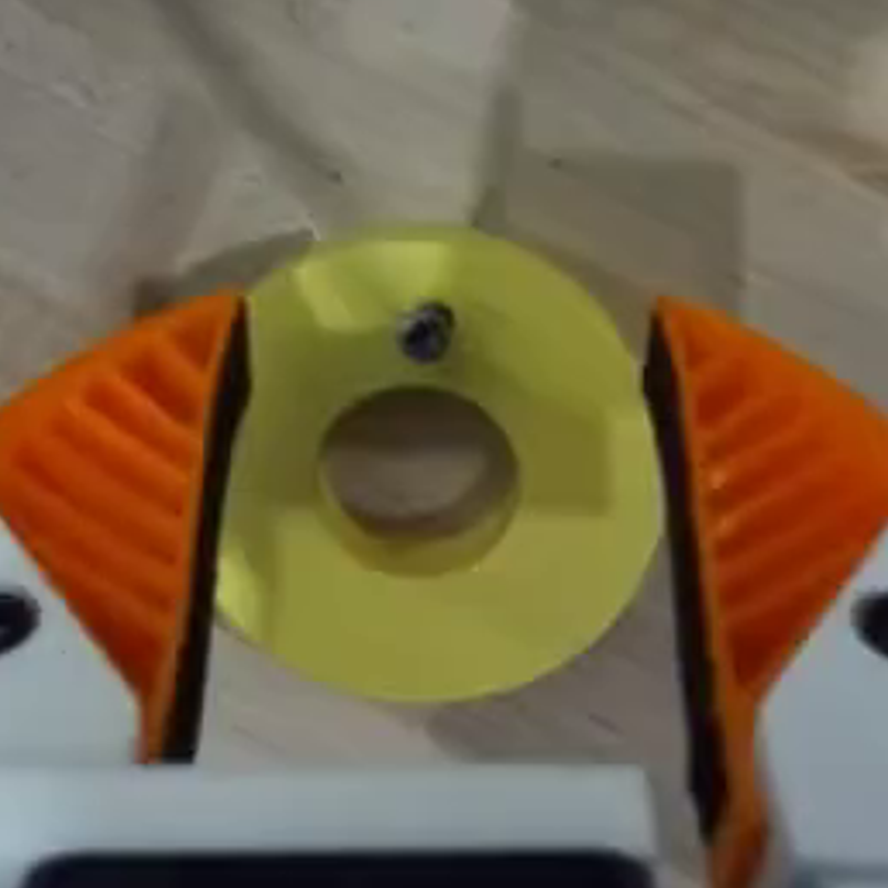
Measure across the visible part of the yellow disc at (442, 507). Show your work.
Real size: about 8.9 cm
Edge pixels: (425, 699), (468, 233)
Size in the image = sqrt((468 - 425)^2 + (699 - 233)^2) = 468 px
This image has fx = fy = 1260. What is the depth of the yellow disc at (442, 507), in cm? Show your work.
Depth = focal length * real size / size in the image = 1260 * 8.9 / 468 = 24.0 cm
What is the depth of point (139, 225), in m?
0.23
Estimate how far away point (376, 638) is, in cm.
23.5
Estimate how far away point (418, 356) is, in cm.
22.2
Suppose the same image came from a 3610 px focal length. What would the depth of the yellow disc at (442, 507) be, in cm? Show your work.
Depth = focal length * real size / size in the image = 3610 * 8.9 / 468 = 68.7 cm
